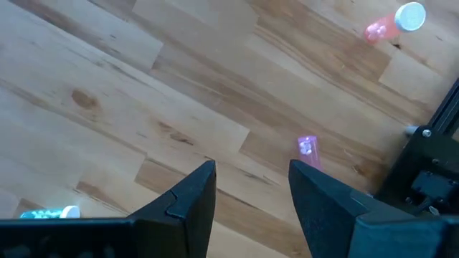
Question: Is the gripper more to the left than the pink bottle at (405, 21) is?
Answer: Yep.

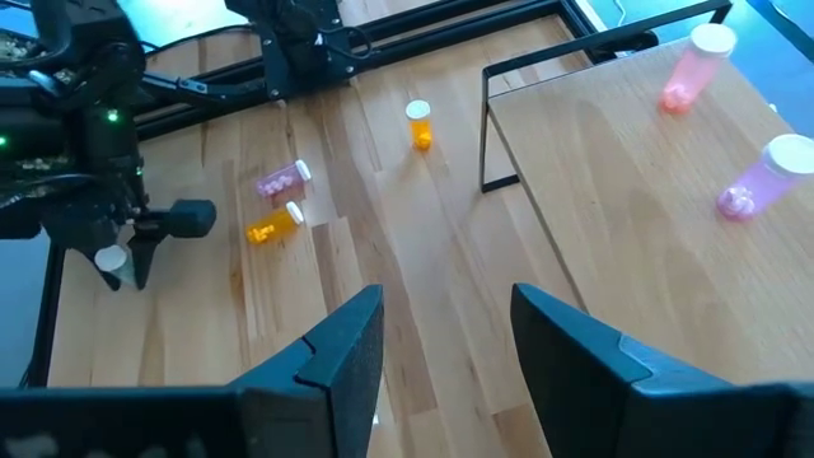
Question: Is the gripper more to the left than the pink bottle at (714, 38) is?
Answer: Yep.

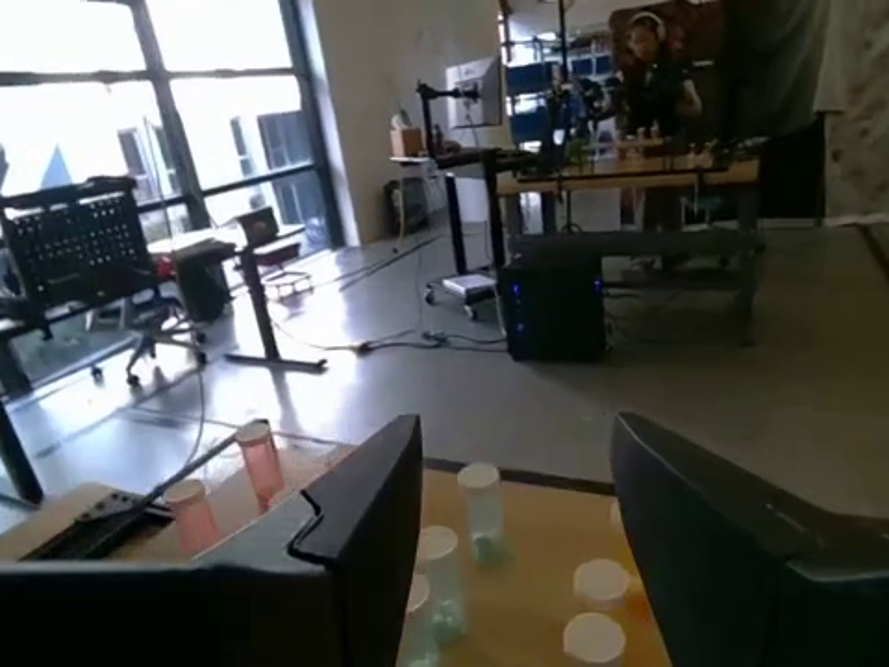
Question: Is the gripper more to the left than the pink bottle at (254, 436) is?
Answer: Nope.

